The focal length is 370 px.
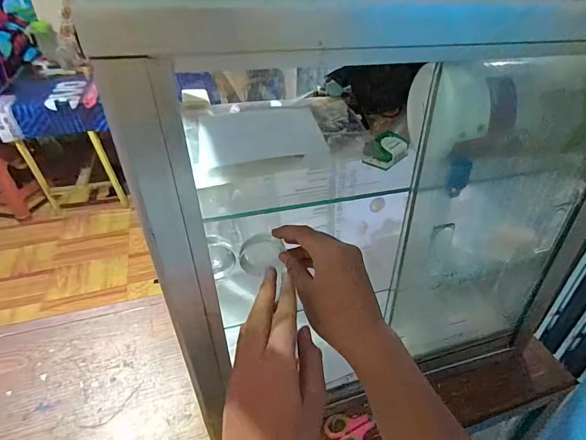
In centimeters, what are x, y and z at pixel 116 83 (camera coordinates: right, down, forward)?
(-9.8, -7.7, 22.7)

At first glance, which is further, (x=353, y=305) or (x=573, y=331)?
(x=573, y=331)

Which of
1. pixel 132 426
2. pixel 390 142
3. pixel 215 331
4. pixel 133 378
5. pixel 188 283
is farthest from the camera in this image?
pixel 133 378

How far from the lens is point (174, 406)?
0.537 metres

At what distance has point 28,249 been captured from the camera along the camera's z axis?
2459 mm

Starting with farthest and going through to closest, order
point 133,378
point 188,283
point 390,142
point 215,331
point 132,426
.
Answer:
point 133,378 > point 132,426 > point 390,142 > point 215,331 > point 188,283

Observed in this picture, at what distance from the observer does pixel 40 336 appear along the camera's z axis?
2.160 ft

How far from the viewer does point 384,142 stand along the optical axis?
393 mm

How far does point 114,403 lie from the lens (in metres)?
0.550

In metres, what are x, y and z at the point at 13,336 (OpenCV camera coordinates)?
(-0.452, 0.193, 0.659)

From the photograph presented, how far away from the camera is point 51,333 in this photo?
2.175 ft

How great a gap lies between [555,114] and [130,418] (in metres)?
0.636

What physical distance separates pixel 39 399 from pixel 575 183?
2.474 ft

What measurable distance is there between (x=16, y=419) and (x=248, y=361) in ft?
1.436

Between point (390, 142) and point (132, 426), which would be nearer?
point (390, 142)

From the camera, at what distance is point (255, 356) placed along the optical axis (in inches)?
11.89

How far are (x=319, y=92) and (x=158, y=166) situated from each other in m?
0.310

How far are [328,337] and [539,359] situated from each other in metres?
0.421

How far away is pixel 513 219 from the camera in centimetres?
51.2

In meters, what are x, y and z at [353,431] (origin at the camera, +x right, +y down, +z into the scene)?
(0.083, 0.286, 0.487)

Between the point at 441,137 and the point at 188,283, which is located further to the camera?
the point at 441,137

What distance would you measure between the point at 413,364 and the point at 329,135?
0.825 ft

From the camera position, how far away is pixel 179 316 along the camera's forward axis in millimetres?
336
